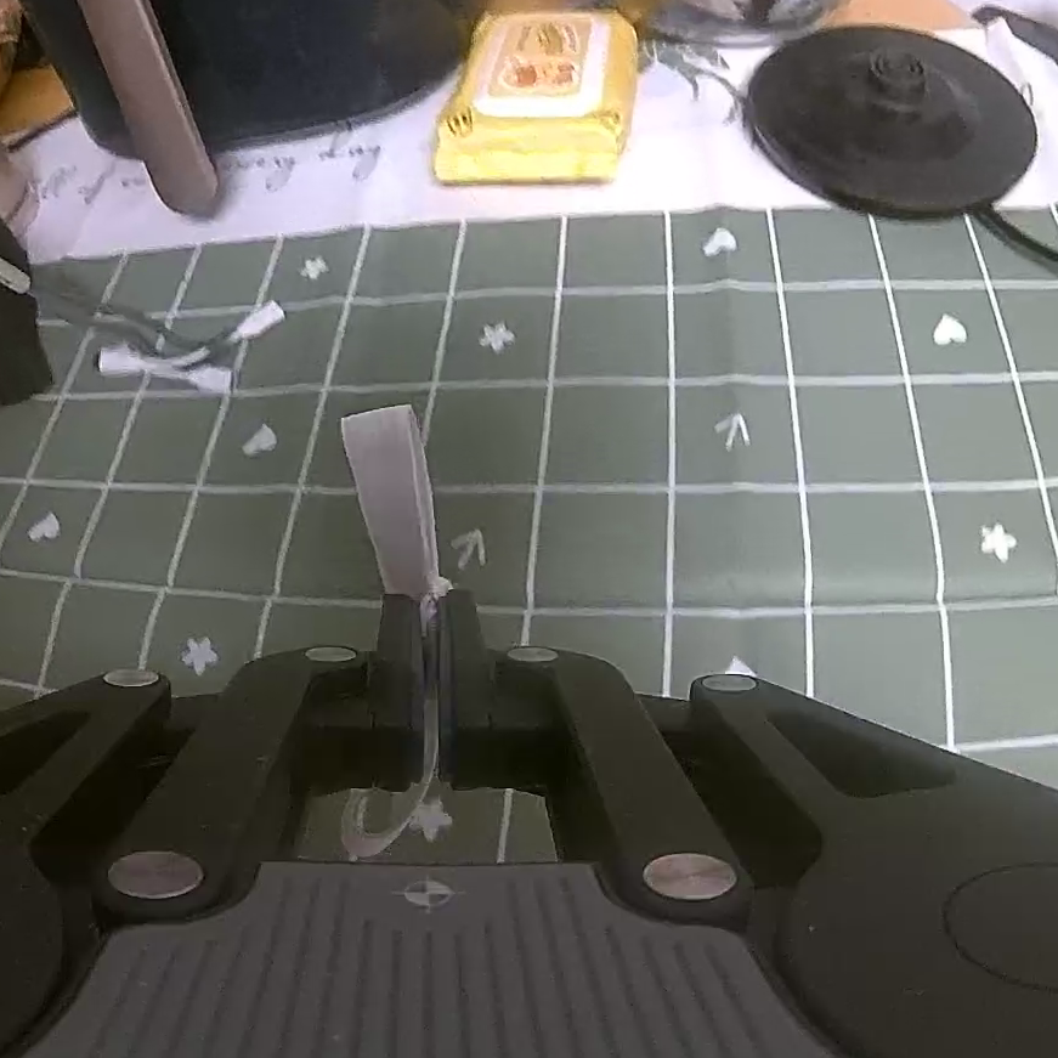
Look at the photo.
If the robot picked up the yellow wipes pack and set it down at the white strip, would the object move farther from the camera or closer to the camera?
closer
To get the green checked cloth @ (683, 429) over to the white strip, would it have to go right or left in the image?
left
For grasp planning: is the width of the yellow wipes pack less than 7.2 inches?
yes
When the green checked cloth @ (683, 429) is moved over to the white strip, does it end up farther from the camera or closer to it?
closer
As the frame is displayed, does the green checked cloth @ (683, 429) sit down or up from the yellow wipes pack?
down
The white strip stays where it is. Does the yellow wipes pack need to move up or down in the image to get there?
down
